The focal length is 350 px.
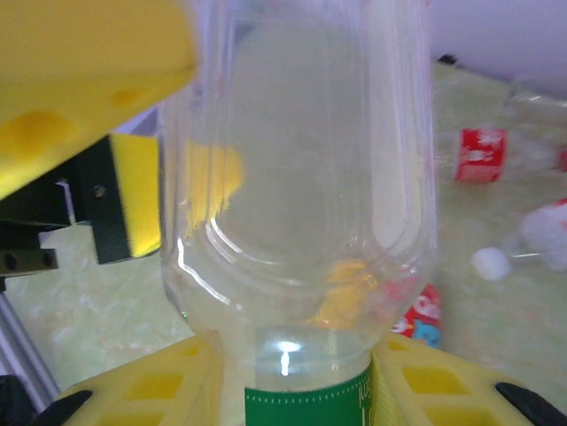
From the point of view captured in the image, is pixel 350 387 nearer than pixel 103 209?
Yes

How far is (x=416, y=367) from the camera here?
0.069m

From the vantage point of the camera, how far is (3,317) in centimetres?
51.5

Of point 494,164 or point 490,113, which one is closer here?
point 494,164

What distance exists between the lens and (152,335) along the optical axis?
44.3 centimetres

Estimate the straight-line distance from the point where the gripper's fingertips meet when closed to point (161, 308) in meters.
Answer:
0.410

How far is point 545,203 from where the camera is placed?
1.308ft

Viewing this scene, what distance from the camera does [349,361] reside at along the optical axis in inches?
2.85

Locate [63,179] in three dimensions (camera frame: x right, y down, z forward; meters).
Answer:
(-0.097, -0.015, 0.148)

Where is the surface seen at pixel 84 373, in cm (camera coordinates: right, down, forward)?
(-26.0, 20.6, 44.1)

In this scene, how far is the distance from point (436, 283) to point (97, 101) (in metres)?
0.402

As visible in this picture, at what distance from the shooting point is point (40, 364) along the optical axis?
463 mm

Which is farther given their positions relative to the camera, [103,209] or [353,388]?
[103,209]

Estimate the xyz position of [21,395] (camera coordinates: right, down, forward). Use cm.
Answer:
(-34.3, 23.6, 44.4)

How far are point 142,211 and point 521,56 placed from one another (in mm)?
541

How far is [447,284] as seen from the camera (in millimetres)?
385

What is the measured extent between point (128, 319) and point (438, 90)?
54.9 cm

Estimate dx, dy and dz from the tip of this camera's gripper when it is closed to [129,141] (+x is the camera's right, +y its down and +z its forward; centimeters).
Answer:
(-7.1, -6.8, 5.8)

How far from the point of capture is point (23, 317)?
50.6 cm

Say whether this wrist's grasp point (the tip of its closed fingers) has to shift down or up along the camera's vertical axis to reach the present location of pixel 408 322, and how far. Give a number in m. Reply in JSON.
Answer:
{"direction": "down", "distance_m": 0.065}

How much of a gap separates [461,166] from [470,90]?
17.4cm

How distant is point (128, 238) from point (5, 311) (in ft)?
1.744

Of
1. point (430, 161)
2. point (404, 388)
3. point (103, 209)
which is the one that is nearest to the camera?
point (404, 388)

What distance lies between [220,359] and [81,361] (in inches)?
18.93

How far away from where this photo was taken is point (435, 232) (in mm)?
406

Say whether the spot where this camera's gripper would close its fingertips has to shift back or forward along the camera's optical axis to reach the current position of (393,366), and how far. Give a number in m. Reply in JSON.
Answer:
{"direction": "back", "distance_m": 0.022}

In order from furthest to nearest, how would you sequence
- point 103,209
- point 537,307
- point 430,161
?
point 430,161
point 537,307
point 103,209
